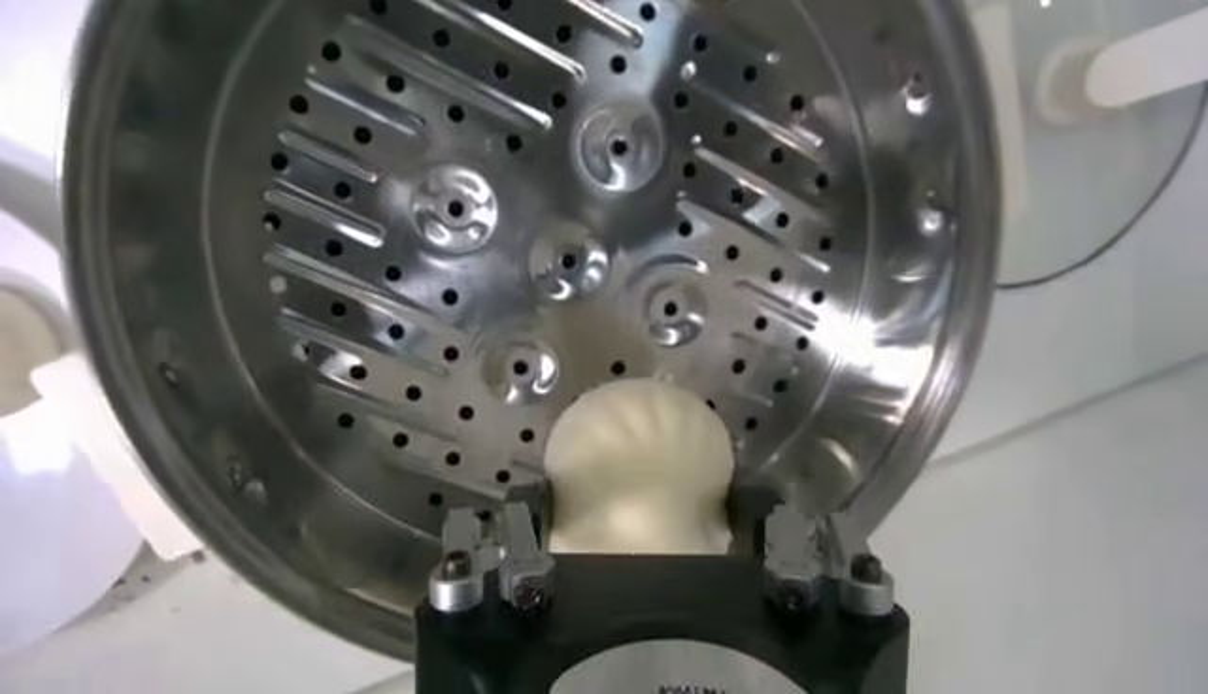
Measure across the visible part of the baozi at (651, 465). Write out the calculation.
Actual span ≈ 7.0 cm
Edges: (546, 465), (733, 465)
Span in the image = 733 - 546 = 187 px
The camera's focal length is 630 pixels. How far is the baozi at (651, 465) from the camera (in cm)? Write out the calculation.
Distance = focal length * actual span / span in the image = 630 * 7.0 / 187 = 23.6 cm
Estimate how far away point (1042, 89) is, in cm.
41.4
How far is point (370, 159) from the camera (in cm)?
24.4
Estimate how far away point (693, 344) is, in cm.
28.9
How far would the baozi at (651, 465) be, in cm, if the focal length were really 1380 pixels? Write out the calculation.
Distance = focal length * actual span / span in the image = 1380 * 7.0 / 187 = 51.7 cm
